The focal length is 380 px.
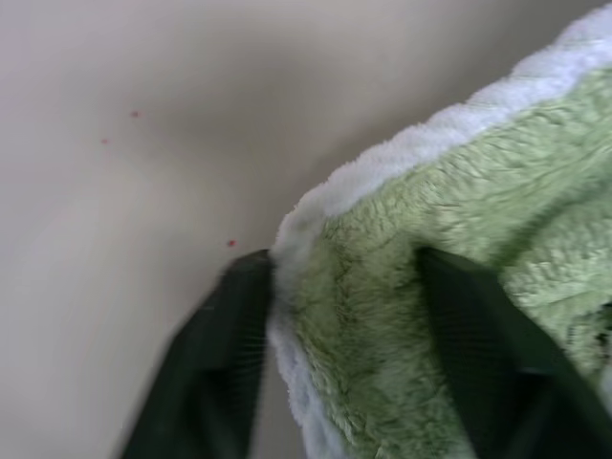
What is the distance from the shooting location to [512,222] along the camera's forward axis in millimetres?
92

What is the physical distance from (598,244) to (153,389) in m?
0.101

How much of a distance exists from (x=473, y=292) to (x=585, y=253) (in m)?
0.038

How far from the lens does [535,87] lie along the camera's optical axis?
88 mm

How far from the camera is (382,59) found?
4.82 inches

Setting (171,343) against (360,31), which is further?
(360,31)

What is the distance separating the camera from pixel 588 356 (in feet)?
0.287

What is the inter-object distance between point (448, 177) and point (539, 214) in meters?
0.026

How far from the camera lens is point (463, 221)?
90mm

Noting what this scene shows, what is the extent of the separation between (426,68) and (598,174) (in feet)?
0.185

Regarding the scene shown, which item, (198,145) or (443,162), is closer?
(443,162)

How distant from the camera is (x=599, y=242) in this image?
0.290 feet

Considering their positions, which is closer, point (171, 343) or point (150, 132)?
point (171, 343)

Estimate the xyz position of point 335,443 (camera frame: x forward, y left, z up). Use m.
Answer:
(0.084, -0.006, -0.048)

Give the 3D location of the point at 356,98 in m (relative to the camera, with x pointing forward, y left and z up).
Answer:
(0.119, -0.015, 0.043)

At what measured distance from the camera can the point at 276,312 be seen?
3.59 inches

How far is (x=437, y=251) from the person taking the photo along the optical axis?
0.087m

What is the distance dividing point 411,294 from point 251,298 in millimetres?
40

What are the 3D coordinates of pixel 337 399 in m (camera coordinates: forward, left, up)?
(0.086, -0.007, -0.039)

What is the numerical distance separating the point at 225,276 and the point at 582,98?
91mm

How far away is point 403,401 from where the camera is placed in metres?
0.088
